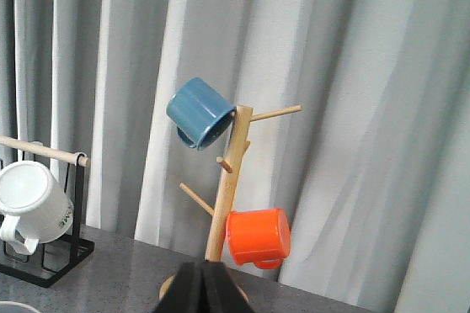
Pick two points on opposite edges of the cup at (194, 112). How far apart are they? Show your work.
Actual span ≈ 7.8 cm
Endpoints: (174, 95), (220, 134)
Span in pixels = √((220 - 174)² + (134 - 95)²) = 60 px
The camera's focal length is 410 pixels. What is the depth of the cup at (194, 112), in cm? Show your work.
Distance = focal length · actual span / span in pixels = 410 · 7.8 / 60 = 53.3 cm
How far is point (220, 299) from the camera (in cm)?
8.9
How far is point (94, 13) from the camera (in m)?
0.68
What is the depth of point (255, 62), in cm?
63.2
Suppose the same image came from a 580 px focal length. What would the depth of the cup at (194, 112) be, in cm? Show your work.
Distance = focal length · actual span / span in pixels = 580 · 7.8 / 60 = 75.4 cm
